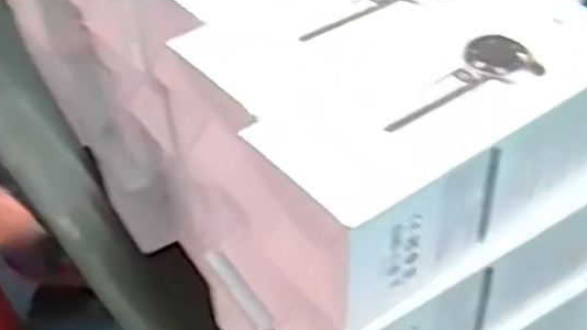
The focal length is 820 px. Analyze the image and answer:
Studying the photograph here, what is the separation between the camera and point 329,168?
0.277m

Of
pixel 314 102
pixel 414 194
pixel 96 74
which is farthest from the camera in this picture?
pixel 96 74

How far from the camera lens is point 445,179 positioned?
0.911 ft

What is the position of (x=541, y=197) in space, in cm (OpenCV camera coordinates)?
(10.2, 1.3, 33.0)

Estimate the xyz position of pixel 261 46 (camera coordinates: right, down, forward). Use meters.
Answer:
(-0.012, -0.045, 0.325)

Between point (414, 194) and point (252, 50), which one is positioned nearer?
point (414, 194)

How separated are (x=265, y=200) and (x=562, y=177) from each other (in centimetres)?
12.4

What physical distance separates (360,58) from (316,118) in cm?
4.0

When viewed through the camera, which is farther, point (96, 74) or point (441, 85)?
point (96, 74)

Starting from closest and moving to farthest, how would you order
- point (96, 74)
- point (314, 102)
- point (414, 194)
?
point (414, 194) → point (314, 102) → point (96, 74)

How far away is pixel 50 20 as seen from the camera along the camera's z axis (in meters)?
0.519

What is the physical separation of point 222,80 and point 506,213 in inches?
4.76

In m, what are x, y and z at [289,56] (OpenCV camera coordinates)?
(-0.001, -0.041, 0.320)

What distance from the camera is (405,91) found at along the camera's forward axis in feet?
1.005

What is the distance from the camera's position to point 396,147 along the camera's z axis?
0.283m

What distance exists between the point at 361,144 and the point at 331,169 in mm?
16

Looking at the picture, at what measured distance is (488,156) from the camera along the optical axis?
289 millimetres

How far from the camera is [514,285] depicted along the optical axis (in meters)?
0.347

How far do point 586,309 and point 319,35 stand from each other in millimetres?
195

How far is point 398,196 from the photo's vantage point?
0.875 feet

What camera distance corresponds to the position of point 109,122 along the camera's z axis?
56.2 centimetres

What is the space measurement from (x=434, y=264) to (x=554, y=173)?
2.67 inches

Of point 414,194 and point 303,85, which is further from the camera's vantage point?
point 303,85
